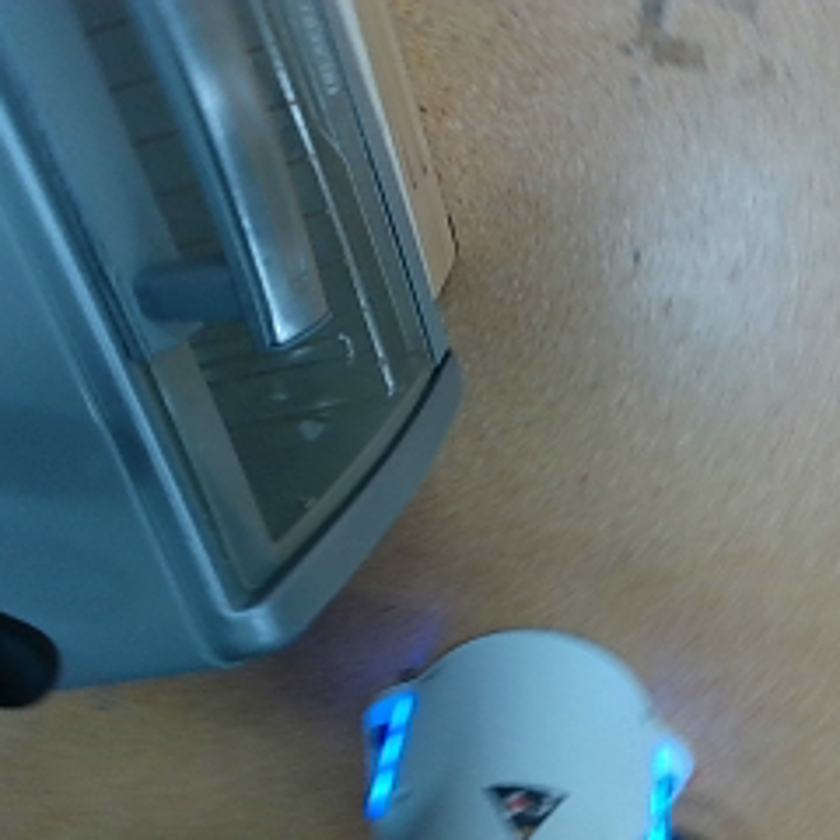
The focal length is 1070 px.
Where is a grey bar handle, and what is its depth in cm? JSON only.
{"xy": [194, 36], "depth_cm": 22.2}
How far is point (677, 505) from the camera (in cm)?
55.3
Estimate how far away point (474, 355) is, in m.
0.525
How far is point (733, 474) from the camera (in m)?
0.542
